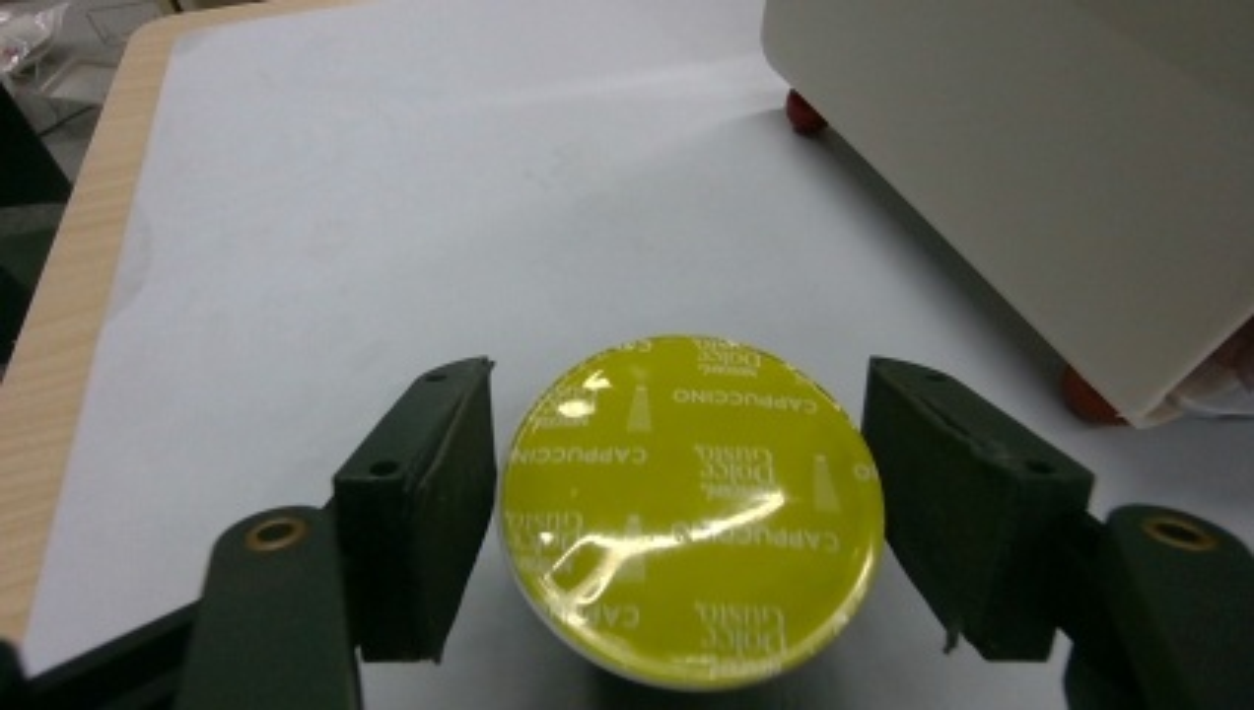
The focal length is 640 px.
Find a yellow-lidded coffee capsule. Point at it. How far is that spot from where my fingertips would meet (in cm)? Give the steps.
Where the fingertips would meet: at (682, 398), depth ~ 11.4 cm
Yellow-lidded coffee capsule: at (693, 501), depth ~ 7.2 cm
Ahead = object depth - fingertip depth = 7.2 - 11.4 = -4.2 cm
Right of the fingertips ~ -0.2 cm
Down from the fingertips ~ 0.9 cm
Straight-line distance = sqrt(ahead**2 + right**2 + down**2) = sqrt((-4.2)**2 + (-0.2)**2 + 0.9**2) = 4.3 cm
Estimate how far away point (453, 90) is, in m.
0.24
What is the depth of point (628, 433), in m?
0.08
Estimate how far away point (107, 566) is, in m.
0.12
